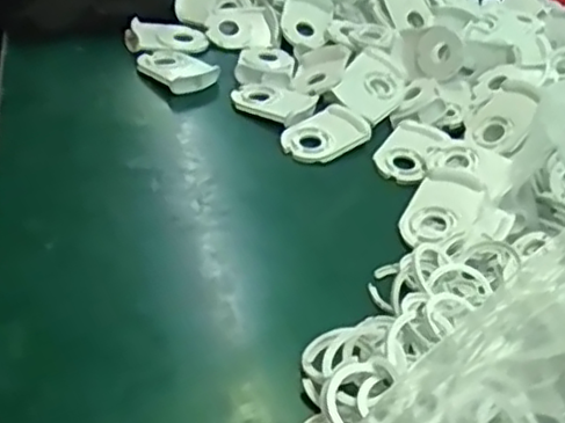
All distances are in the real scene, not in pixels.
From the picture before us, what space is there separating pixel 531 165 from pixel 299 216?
0.203 metres

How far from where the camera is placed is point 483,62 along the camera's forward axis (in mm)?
785

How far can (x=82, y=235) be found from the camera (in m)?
0.561

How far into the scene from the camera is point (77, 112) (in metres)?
0.690

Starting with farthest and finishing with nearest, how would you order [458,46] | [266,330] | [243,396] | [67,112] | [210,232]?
[458,46], [67,112], [210,232], [266,330], [243,396]

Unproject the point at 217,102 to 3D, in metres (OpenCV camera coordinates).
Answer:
(-0.065, -0.112, 0.776)

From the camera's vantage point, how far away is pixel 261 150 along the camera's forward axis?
2.315ft

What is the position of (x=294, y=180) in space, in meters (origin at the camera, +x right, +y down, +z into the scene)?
(0.011, -0.028, 0.671)

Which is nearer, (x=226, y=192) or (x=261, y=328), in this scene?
(x=261, y=328)

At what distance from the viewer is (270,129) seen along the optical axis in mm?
731

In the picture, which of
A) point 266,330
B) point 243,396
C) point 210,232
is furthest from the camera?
point 210,232

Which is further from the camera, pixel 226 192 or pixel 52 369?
pixel 226 192

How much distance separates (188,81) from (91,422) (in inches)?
16.02

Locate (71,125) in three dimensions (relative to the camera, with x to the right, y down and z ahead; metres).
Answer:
(-0.181, -0.075, 0.673)

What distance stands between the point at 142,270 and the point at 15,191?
12.9cm

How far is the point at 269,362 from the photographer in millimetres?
494

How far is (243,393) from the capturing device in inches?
18.56

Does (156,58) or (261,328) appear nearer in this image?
(261,328)

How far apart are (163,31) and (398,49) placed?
260mm

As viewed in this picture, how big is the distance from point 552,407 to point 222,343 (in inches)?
8.64

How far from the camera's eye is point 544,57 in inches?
29.98

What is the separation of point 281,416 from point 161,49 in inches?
18.65

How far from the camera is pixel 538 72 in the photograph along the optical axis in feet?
2.482
